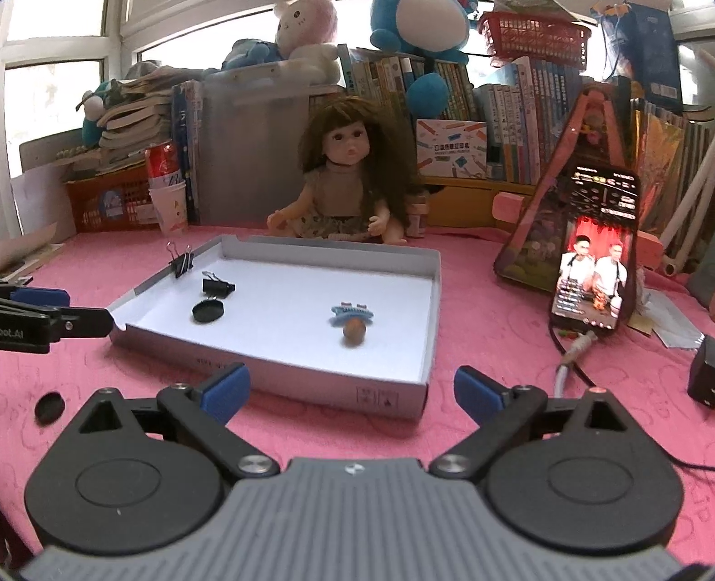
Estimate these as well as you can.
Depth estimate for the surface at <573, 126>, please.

27.0 centimetres or so.

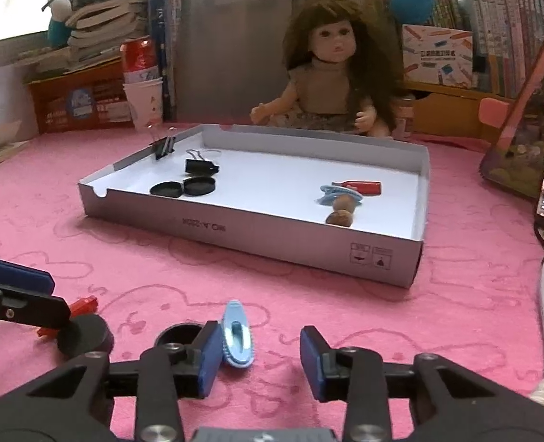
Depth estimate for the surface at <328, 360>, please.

9.9 centimetres or so.

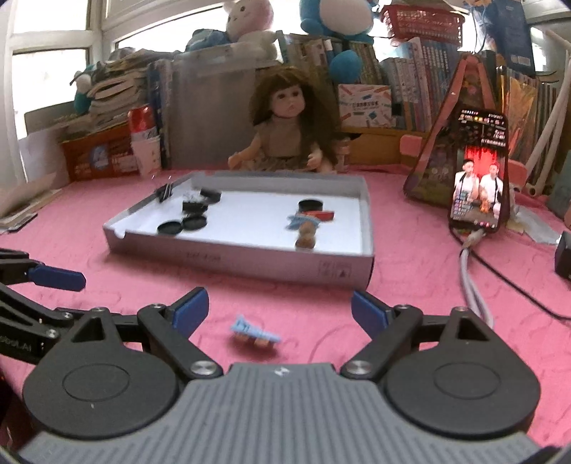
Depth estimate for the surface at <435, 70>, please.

46.6 centimetres or so.

